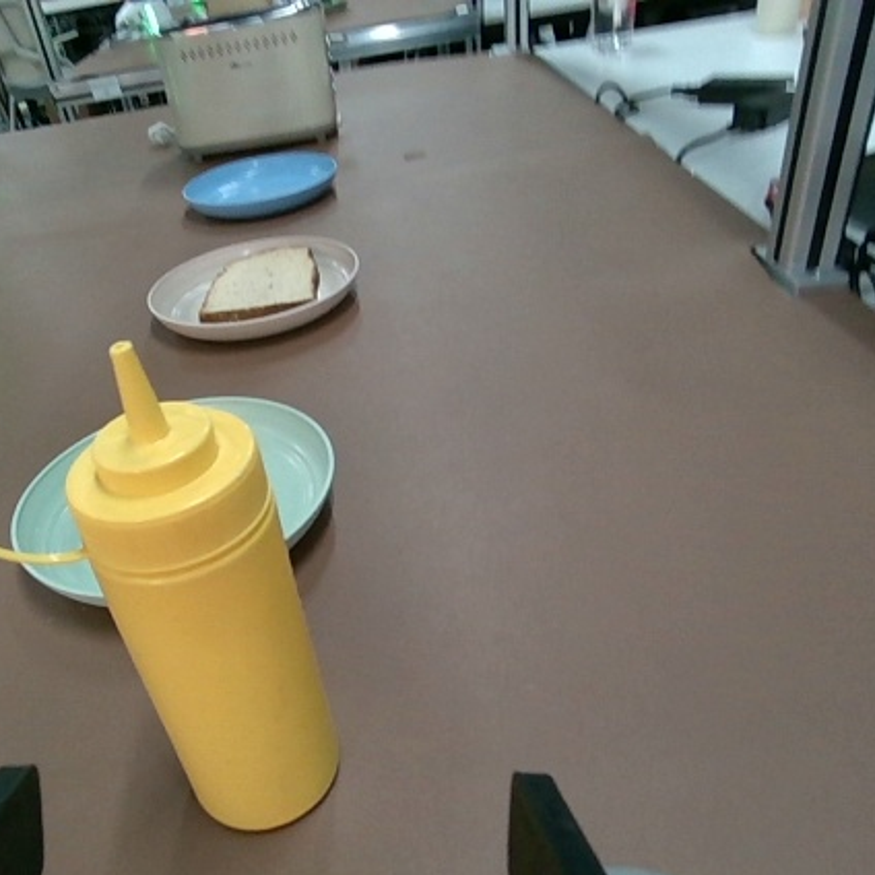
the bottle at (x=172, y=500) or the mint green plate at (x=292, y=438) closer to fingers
bottle
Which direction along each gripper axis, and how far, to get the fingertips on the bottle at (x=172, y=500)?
left 3.4 cm, up 5.2 cm and forward 6.6 cm
